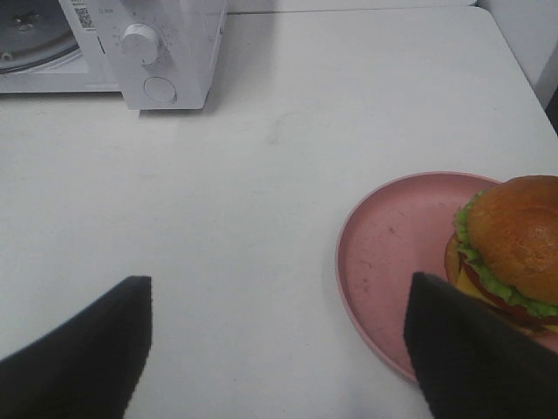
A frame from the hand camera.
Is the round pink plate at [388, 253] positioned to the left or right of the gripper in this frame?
right
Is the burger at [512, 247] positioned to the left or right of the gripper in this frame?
right
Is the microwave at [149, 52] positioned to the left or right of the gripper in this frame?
left
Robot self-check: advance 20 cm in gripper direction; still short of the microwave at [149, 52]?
yes
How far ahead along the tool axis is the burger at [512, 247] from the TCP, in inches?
approx. 5.3 in
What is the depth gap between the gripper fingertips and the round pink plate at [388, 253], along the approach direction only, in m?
approx. 0.238 m
